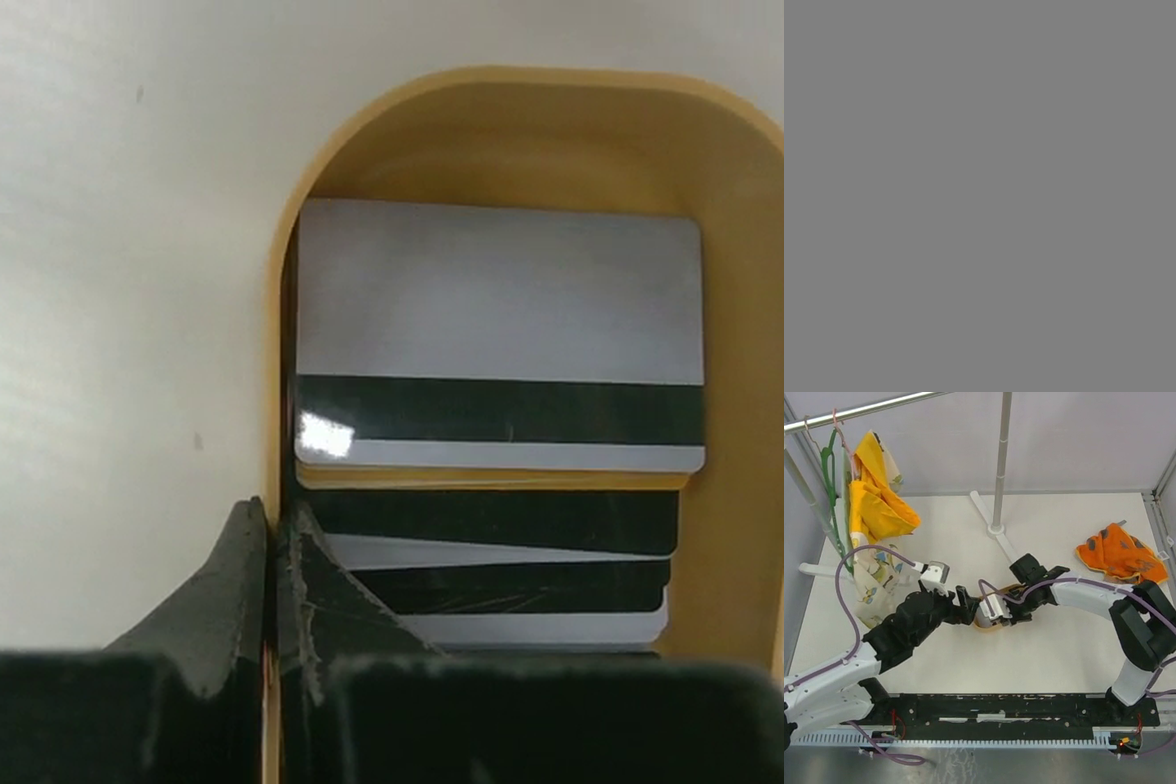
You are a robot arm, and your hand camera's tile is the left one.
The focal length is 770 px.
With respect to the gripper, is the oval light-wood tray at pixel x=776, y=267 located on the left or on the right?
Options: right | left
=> right
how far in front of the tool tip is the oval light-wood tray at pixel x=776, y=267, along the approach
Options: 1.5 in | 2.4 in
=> 1.5 in
